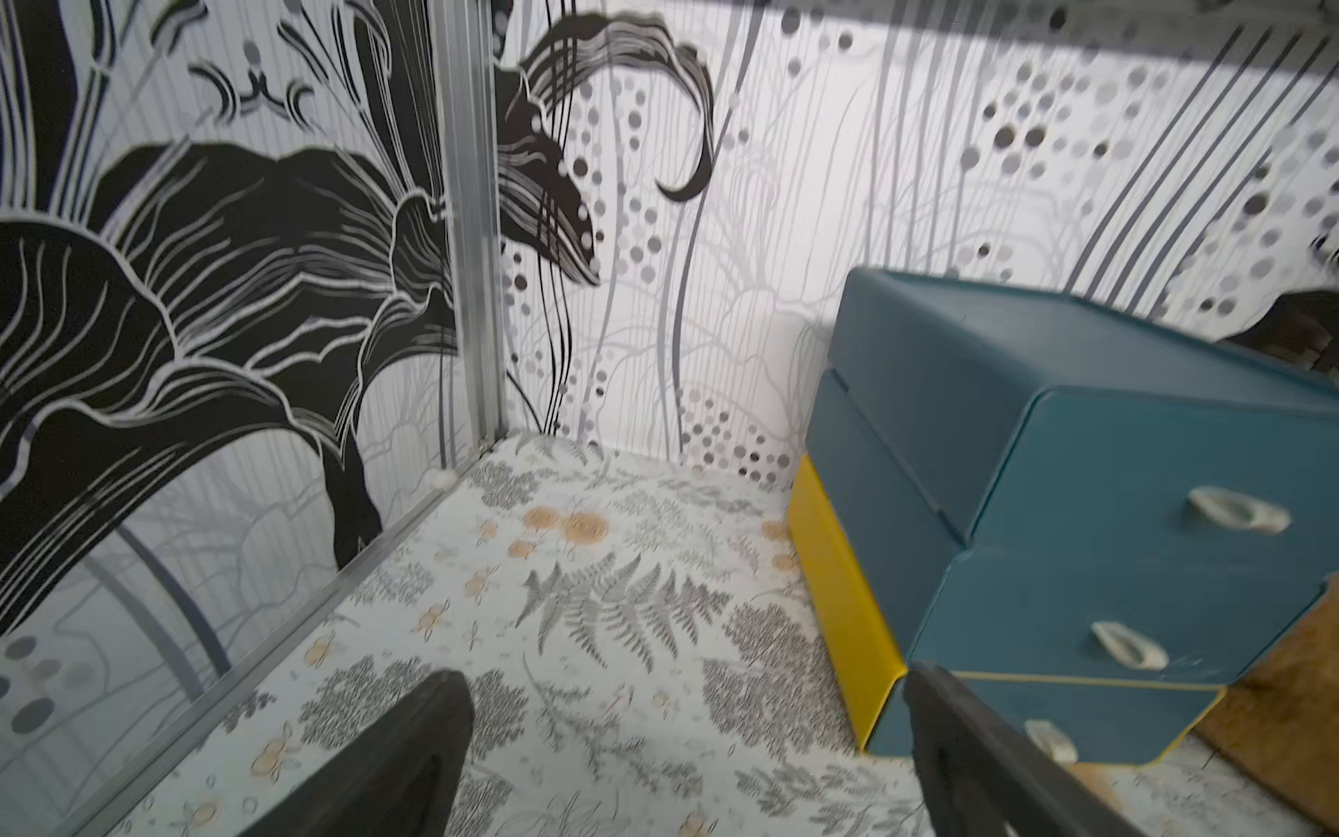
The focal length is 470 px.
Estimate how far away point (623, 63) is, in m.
0.395
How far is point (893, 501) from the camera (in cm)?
25.1
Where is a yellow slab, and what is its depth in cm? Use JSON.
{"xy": [862, 646], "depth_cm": 26.6}
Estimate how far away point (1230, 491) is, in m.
0.194
